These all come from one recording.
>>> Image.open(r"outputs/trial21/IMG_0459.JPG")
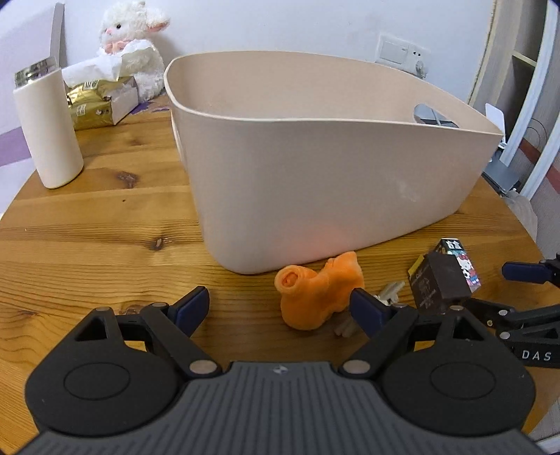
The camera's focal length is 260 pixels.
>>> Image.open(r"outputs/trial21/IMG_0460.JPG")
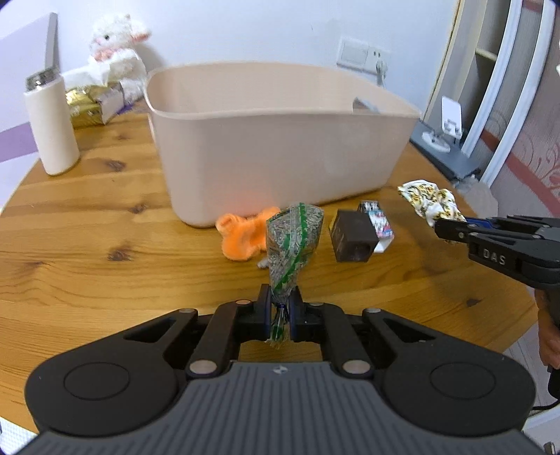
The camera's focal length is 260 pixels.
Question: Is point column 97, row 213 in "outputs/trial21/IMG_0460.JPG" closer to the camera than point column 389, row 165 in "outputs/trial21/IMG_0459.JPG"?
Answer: No

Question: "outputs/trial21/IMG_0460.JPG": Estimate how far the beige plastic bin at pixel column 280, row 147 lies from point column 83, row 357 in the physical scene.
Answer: About 7.4 inches

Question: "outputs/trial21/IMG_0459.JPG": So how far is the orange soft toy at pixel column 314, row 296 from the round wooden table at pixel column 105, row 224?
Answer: About 7.6 inches

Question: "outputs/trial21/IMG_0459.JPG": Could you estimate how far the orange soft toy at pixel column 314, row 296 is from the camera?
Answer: About 5.9 inches

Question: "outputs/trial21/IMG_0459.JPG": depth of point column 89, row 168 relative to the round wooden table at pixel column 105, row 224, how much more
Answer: About 2.2 inches

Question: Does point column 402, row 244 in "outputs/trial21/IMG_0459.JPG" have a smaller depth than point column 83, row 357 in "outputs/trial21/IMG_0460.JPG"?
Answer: No

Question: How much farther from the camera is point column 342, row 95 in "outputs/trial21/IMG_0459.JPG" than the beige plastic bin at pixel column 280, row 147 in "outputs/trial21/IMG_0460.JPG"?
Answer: 4.2 inches

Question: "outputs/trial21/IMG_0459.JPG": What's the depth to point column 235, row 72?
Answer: About 9.5 inches

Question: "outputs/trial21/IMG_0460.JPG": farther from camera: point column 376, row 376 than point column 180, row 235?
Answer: No

